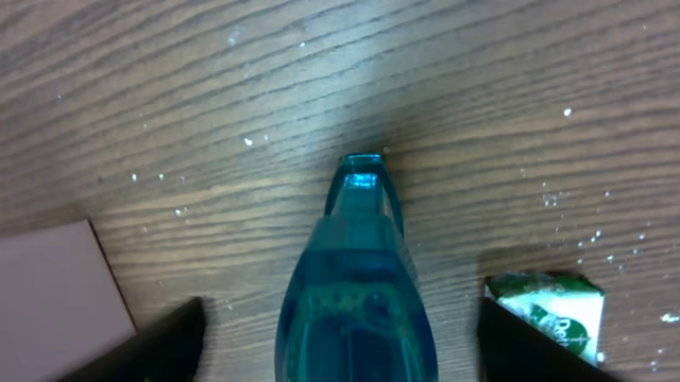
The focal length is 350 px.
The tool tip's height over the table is 11.1 cm.
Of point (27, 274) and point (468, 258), point (27, 274) is higher.
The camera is 19.3 cm above the table.
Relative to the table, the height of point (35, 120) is 0.0 cm.
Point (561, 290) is 2.2 cm above the table.
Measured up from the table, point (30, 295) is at 4.2 cm.
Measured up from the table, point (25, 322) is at 5.0 cm.
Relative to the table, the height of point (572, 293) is 2.4 cm.
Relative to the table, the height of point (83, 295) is 2.4 cm.
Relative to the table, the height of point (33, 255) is 2.9 cm.
